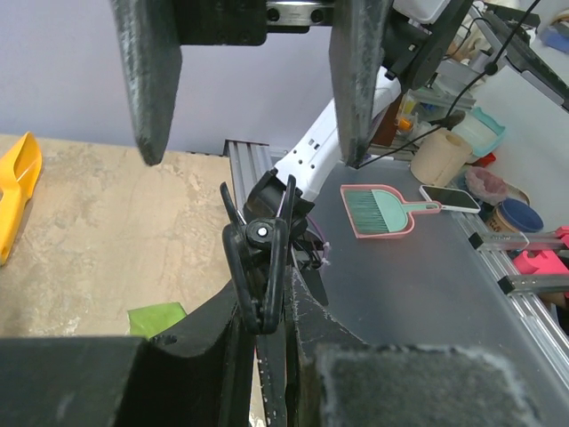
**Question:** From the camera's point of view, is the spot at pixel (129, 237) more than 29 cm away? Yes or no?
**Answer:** yes

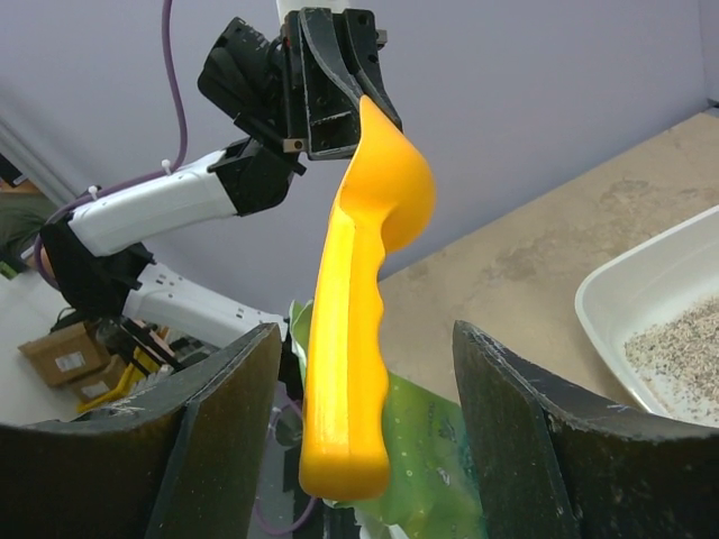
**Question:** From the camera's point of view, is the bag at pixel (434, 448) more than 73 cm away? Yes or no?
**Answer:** no

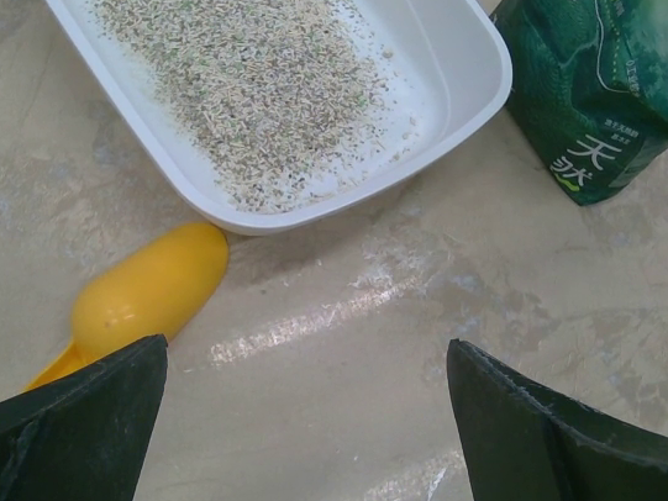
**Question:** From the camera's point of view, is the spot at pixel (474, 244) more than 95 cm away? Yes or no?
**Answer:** no

